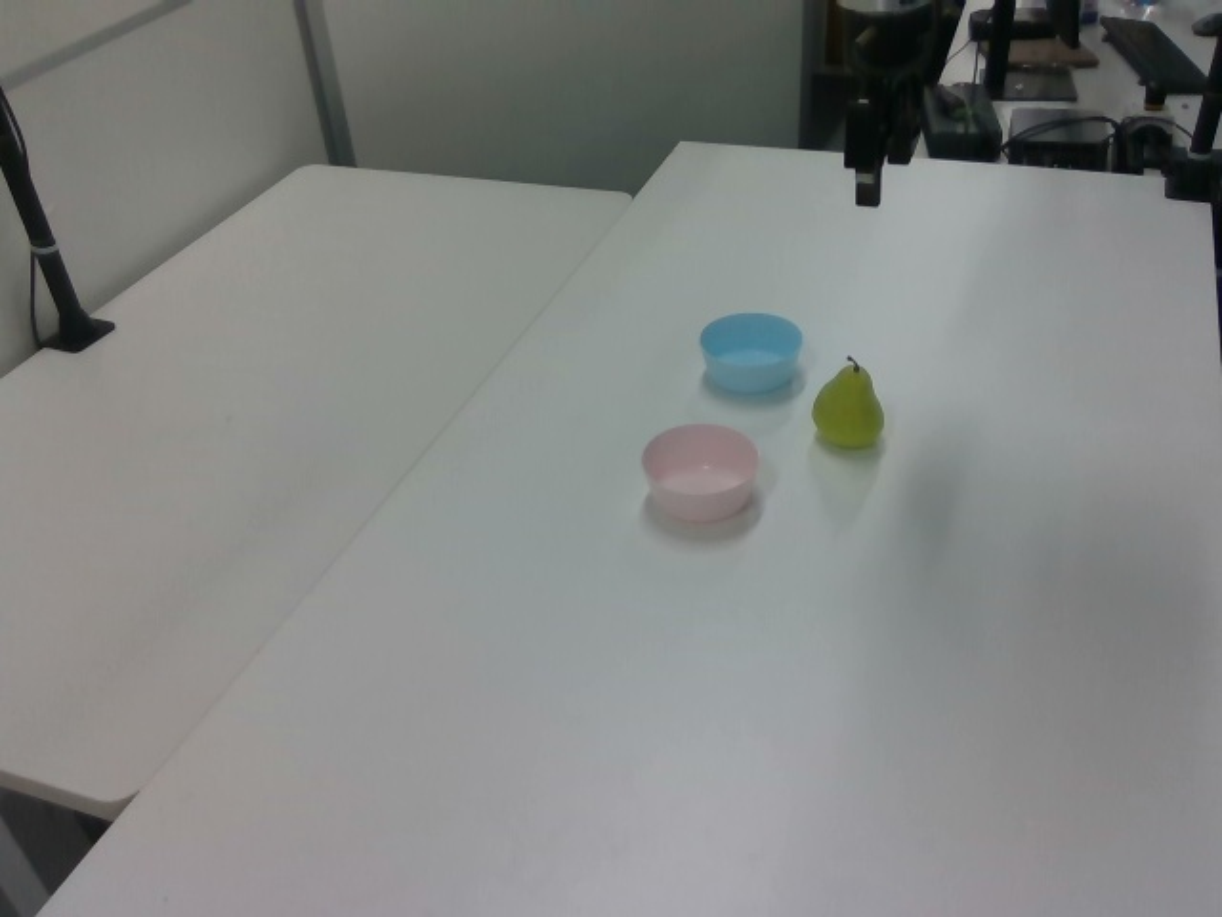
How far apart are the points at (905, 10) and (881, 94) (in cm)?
6.9
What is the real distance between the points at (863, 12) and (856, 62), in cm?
4.1
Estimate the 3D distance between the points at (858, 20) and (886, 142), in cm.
10.5
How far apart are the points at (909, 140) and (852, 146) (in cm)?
12.2
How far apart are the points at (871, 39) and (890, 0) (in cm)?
3.8
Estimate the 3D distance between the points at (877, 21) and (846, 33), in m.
0.027
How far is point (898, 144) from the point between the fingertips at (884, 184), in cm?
4.8
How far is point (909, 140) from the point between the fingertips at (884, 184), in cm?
5.1
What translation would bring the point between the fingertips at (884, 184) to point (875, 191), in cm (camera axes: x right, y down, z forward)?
-1.9, 1.8, -4.6
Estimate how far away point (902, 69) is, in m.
0.988
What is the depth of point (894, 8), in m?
0.951
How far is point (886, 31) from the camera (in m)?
0.969
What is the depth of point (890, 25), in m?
0.966
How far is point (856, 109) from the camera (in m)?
0.988
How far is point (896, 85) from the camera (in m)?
1.021
